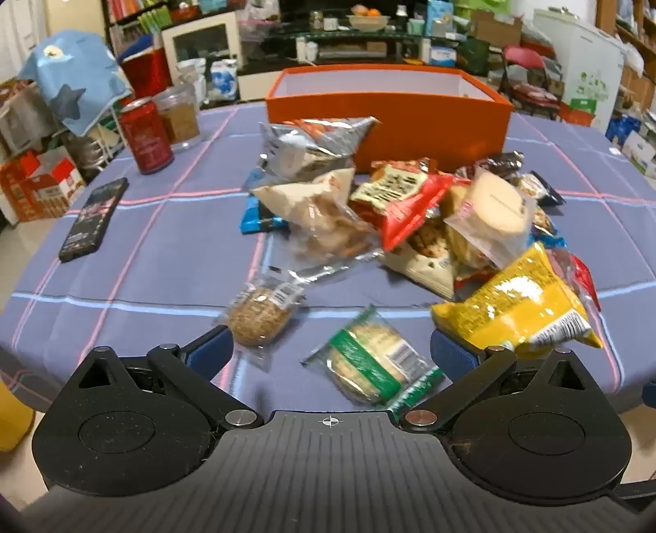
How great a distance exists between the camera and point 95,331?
0.698 feet

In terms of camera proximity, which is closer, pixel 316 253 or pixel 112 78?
pixel 316 253

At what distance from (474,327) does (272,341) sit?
0.138 meters

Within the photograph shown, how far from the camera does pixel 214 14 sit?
1207mm

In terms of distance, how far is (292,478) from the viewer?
46 mm

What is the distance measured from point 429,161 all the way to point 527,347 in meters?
0.228

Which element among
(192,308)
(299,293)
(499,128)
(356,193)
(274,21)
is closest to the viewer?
(299,293)

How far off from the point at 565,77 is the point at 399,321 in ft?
6.718

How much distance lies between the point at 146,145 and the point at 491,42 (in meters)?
1.837

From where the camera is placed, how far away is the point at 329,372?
19.4 centimetres

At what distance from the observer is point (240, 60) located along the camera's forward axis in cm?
142.3

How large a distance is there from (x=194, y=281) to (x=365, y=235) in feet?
0.513

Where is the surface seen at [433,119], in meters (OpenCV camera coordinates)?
(0.109, -0.152, 0.304)

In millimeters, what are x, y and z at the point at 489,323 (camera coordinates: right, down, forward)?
(94, 41, 166)

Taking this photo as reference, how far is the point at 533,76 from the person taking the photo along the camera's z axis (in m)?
1.259

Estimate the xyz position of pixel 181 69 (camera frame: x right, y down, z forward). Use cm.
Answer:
(-88.5, -108.2, 135.8)

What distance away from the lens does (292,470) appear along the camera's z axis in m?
0.048

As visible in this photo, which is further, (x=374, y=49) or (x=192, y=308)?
(x=374, y=49)

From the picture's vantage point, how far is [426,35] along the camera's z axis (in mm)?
1275

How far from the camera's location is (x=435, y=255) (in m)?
0.236

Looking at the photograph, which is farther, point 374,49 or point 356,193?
point 374,49

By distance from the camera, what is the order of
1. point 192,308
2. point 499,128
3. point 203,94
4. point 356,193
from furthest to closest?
point 203,94 > point 499,128 > point 356,193 > point 192,308

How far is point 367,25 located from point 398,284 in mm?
1628
